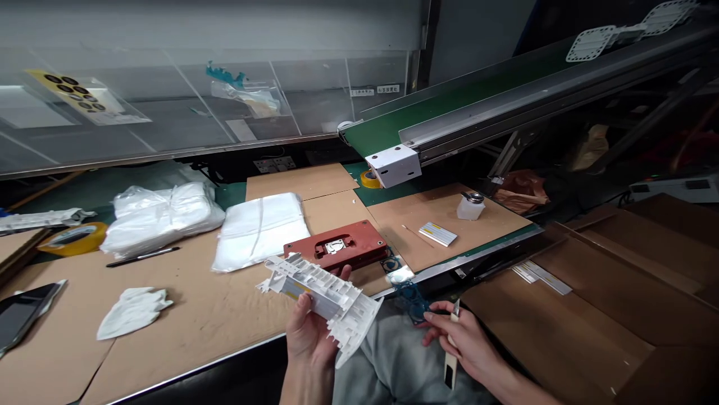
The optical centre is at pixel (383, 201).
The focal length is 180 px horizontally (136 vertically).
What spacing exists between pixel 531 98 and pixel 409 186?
437 mm

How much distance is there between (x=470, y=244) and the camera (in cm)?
46.1

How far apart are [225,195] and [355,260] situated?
0.66 m

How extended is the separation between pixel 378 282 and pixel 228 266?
0.35 meters

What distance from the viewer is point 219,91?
19.29 inches

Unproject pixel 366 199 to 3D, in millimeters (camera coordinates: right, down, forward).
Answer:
(-59, -9, 637)

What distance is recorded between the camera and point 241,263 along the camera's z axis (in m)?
0.42

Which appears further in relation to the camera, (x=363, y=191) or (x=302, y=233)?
(x=363, y=191)

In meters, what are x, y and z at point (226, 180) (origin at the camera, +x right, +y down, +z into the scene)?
(-0.892, -0.164, 1.030)

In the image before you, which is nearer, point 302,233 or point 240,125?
point 302,233

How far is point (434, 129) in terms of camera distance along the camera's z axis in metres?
0.43

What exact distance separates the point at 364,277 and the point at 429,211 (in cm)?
31.4

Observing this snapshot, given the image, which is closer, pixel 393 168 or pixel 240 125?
pixel 393 168

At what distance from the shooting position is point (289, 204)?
595 millimetres

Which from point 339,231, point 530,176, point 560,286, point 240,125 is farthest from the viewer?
point 530,176

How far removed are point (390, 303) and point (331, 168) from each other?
0.70 m

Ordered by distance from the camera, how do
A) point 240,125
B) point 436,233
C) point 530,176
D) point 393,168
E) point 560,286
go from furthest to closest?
point 530,176 → point 560,286 → point 240,125 → point 436,233 → point 393,168

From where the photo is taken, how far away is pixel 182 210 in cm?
51.6

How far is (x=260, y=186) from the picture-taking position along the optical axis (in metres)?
0.71

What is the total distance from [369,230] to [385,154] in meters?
0.24

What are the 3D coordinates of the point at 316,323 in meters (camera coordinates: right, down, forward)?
(-0.095, 0.233, 0.260)

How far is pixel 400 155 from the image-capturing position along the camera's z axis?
391 mm

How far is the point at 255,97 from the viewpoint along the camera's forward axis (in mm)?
527
